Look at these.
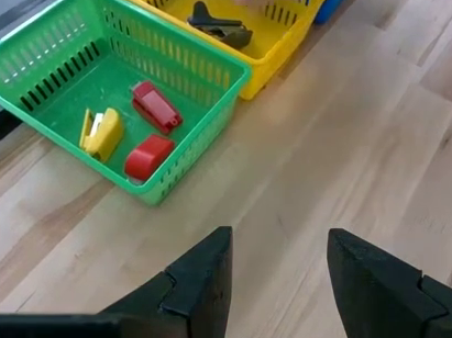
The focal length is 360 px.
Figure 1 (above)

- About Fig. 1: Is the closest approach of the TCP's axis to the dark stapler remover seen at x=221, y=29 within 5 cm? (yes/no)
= No.
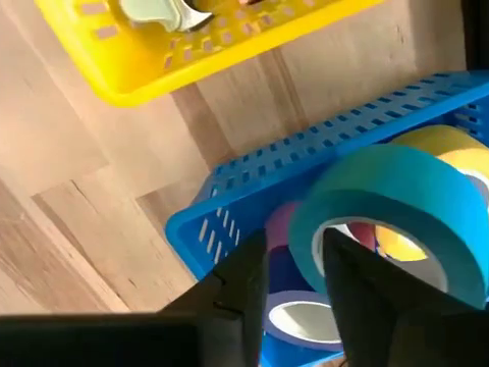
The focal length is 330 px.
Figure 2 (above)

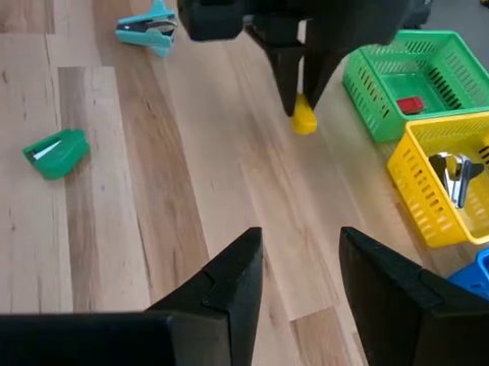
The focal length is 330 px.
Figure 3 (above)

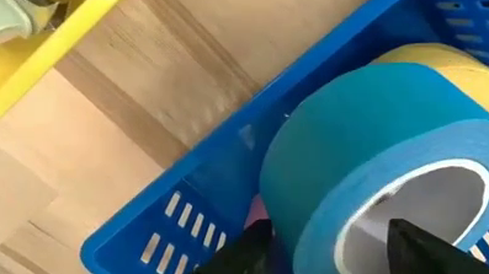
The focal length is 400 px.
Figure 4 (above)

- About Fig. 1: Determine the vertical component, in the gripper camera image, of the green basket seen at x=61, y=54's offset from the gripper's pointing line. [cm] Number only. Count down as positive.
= -6.0
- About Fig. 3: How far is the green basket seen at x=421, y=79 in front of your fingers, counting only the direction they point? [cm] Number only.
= 33.4
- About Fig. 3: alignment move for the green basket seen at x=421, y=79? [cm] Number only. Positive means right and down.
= [+17.3, -3.3]
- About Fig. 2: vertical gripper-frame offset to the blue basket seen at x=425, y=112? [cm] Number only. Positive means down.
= -3.9
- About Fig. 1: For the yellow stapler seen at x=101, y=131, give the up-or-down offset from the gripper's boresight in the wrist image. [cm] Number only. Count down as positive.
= -0.9
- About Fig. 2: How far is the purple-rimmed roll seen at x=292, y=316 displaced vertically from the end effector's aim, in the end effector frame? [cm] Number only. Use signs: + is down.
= +5.7
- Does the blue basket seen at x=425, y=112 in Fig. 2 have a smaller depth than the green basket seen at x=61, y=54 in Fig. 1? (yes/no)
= Yes.
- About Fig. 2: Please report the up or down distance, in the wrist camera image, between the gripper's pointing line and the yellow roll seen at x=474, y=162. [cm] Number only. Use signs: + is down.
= -1.9
